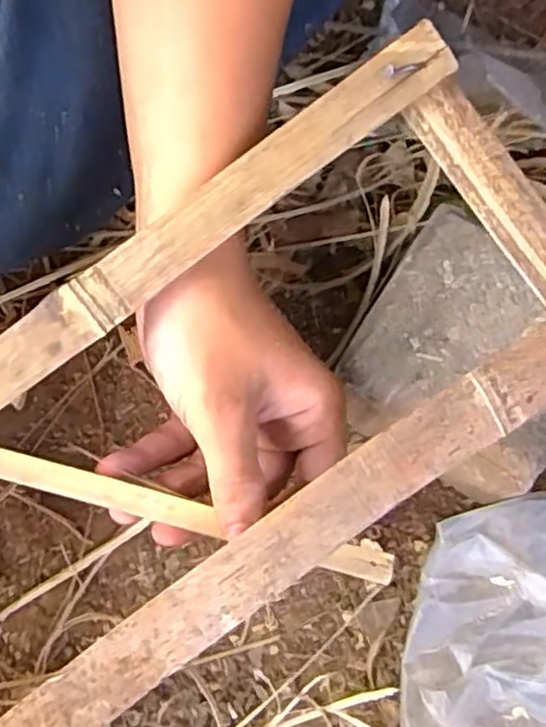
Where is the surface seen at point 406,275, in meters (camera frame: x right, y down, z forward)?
(0.058, -0.038, 0.319)

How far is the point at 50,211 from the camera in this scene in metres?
0.31

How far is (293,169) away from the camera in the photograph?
26.2cm

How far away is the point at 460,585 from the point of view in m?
0.31

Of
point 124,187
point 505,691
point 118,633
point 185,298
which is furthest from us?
point 124,187

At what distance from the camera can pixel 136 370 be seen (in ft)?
1.13

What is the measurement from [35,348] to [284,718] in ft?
0.66

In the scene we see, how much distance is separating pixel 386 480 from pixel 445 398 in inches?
1.37

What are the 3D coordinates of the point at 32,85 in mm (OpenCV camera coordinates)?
(-93, -106, 275)

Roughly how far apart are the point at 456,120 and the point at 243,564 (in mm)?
181

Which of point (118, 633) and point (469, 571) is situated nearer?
point (118, 633)

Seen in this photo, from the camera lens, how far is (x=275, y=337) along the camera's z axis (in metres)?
0.27

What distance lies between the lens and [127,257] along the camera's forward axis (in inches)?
9.92

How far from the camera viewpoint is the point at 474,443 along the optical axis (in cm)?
24.6

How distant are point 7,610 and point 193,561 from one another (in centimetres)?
8.9

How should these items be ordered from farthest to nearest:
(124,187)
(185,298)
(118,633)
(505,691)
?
(124,187) → (505,691) → (185,298) → (118,633)

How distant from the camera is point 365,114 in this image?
26.4 cm

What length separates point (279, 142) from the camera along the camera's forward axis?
26.2cm

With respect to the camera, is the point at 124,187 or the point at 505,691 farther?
the point at 124,187

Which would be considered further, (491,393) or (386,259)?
(386,259)

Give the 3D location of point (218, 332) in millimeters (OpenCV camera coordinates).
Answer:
(-20, -11, 256)

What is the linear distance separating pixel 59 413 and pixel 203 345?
4.89 inches

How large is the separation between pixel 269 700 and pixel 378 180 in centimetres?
27.6
